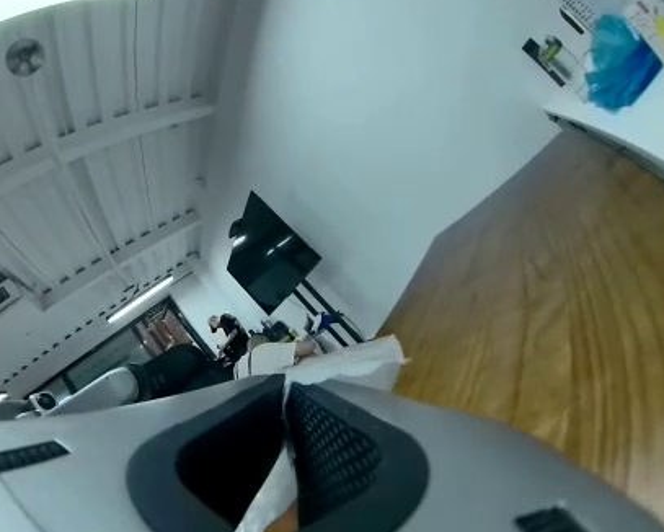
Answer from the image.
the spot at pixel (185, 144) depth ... 200 cm
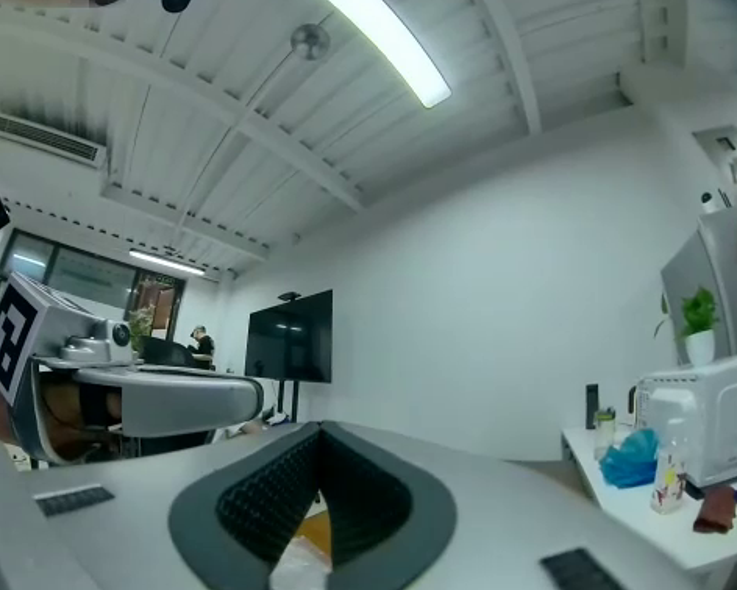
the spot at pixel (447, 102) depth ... 141 cm
